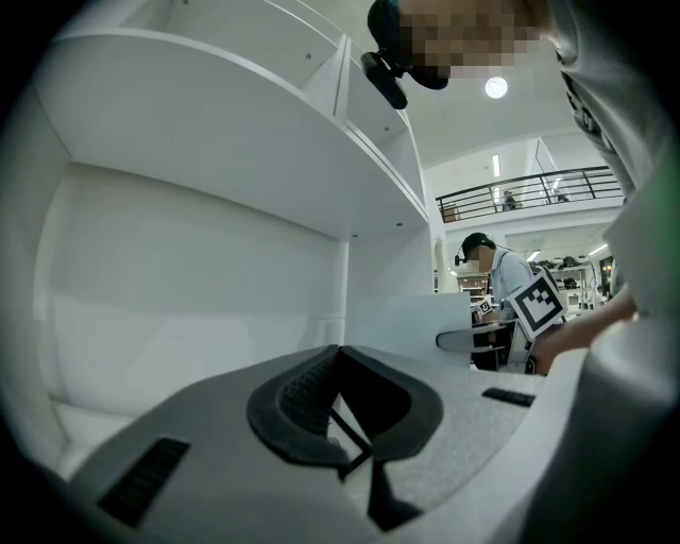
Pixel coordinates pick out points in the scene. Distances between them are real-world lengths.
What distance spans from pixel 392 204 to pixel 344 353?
0.25 m

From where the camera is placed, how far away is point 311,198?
26.0 centimetres

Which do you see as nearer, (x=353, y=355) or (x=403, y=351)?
(x=353, y=355)

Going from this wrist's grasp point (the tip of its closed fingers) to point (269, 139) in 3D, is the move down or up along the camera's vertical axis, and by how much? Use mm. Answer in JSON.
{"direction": "up", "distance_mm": 198}

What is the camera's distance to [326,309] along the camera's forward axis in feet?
1.41

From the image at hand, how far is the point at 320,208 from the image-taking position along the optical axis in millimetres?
296

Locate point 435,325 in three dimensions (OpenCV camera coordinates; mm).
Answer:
(156, 91, 233)

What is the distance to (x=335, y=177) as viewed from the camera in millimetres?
207

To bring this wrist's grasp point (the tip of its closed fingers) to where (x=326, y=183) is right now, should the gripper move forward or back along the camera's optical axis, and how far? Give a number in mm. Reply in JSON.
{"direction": "forward", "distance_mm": 110}

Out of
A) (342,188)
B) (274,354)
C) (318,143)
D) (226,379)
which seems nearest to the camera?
(226,379)

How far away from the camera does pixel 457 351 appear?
185mm

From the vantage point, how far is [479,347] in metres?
0.16

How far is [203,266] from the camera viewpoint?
9.28 inches

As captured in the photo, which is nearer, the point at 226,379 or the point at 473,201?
the point at 226,379

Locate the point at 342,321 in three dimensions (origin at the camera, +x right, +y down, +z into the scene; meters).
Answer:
(0.009, 0.153, 0.467)

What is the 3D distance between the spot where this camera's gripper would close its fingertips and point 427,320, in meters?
0.19

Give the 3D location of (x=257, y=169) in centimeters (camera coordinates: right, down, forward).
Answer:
(-11.3, -13.9, 18.6)

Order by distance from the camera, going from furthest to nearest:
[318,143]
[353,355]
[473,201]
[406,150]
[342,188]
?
1. [473,201]
2. [406,150]
3. [342,188]
4. [318,143]
5. [353,355]

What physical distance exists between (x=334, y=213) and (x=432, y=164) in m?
4.45

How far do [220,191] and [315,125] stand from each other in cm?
21.0

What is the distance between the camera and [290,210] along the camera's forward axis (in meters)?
0.31

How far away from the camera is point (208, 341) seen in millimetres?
230

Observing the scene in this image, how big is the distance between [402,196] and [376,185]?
0.05 metres

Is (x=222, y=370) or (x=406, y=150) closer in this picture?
(x=222, y=370)

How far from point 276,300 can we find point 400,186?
0.32 m

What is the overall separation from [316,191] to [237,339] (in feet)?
1.01

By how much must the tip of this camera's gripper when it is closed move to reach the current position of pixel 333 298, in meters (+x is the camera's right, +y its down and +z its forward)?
(-0.026, 0.025, 0.338)
